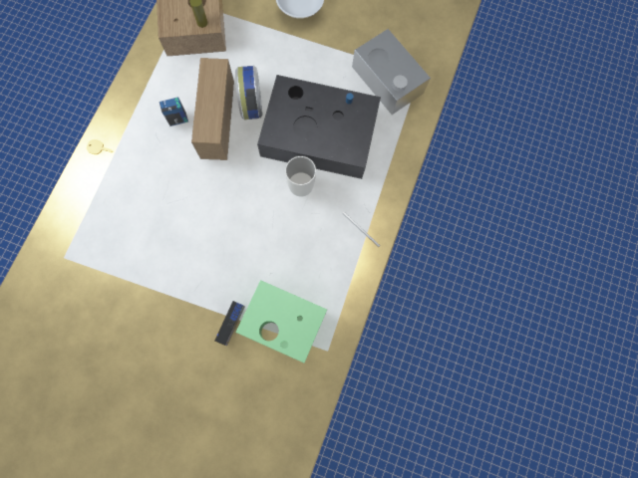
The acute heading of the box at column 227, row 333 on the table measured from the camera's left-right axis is 67°.
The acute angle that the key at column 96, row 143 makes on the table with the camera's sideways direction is 15°.
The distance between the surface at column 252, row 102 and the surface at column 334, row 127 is 13.7 cm.
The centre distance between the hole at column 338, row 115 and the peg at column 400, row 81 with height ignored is 11.7 cm.
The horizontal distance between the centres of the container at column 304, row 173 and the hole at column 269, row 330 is 24.9 cm.
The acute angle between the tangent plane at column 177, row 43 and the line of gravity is 0°.
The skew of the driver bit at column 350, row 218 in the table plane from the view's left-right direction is 44°.
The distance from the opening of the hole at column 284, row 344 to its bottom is 0.6 cm.
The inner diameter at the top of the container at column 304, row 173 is 4.5 cm.
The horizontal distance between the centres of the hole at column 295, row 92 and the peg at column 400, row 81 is 17.3 cm.
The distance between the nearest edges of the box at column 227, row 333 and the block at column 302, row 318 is 1.0 cm.
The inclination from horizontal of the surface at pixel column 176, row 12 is 0°.
